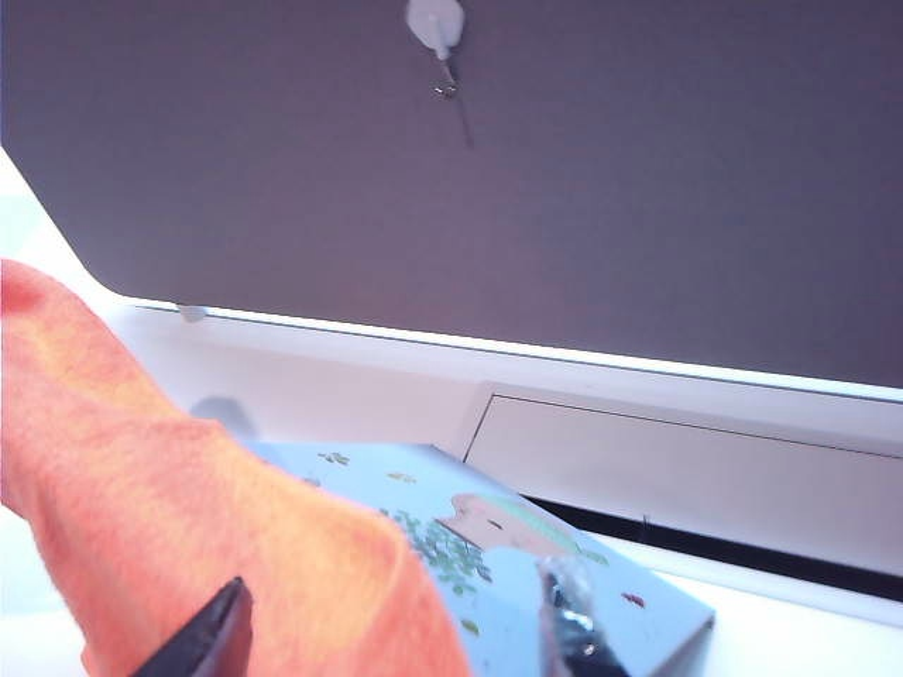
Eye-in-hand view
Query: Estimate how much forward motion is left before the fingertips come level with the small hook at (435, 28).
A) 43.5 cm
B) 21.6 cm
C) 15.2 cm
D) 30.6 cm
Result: D) 30.6 cm
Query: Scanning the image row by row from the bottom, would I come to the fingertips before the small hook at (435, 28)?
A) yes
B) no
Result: A) yes
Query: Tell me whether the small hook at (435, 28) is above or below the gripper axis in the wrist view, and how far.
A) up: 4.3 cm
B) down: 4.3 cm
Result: A) up: 4.3 cm
